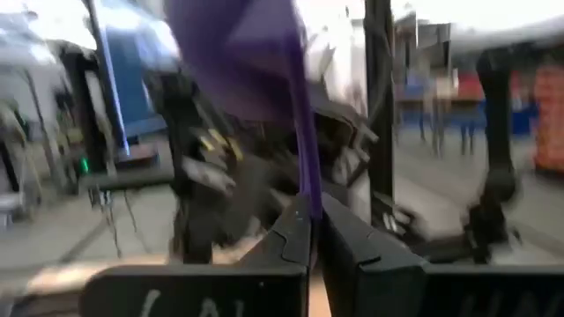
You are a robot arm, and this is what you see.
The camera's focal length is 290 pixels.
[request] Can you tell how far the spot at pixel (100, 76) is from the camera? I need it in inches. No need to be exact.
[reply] 31 inches.
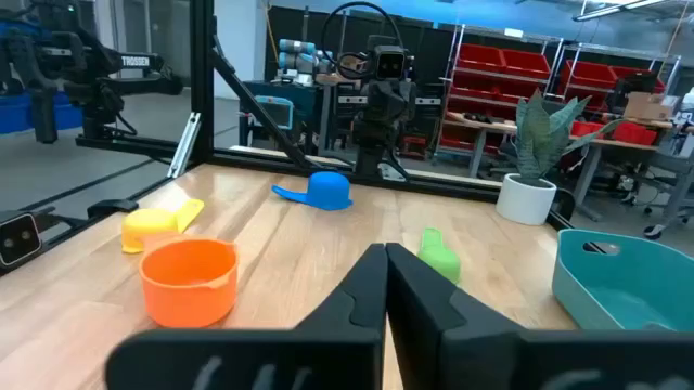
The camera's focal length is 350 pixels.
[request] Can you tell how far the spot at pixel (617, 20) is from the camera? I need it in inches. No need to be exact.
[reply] 168 inches.
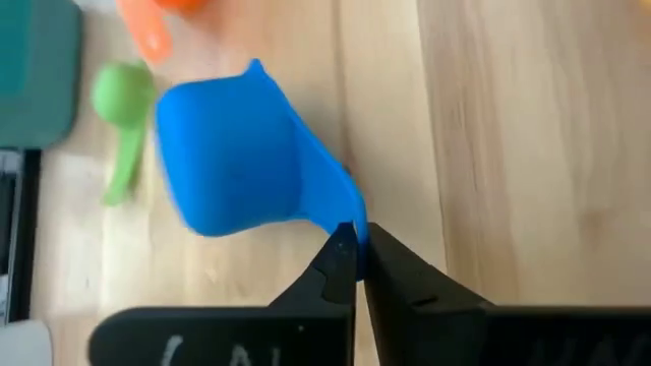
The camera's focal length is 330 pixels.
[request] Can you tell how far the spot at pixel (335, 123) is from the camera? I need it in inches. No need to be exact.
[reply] 7 inches.
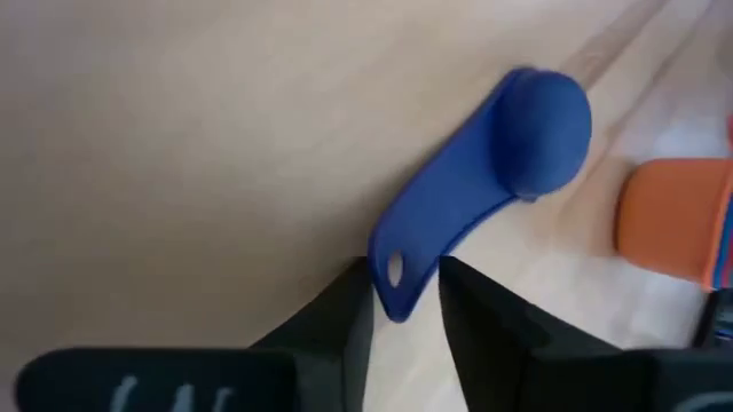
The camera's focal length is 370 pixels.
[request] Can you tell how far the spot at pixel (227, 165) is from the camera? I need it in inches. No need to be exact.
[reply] 3 inches.
